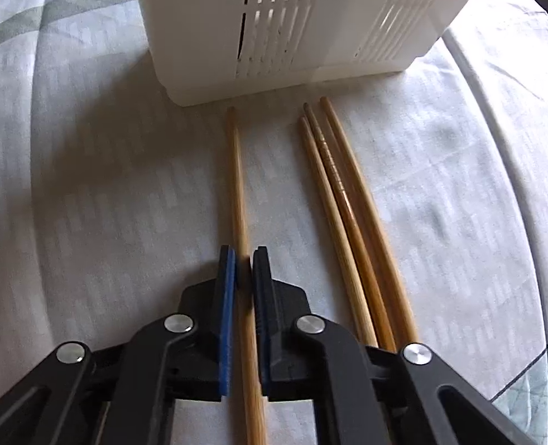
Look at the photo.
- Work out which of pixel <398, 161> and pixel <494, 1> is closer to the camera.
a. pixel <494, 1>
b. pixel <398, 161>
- b.
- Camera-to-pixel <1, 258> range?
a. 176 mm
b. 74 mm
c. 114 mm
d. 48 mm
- c.
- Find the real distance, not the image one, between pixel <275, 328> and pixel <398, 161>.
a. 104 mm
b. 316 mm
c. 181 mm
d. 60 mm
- a.
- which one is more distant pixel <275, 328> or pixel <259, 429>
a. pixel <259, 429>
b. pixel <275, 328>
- a.
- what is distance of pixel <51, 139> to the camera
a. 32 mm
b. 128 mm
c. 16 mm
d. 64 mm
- b.
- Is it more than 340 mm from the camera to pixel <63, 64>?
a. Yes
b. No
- b.
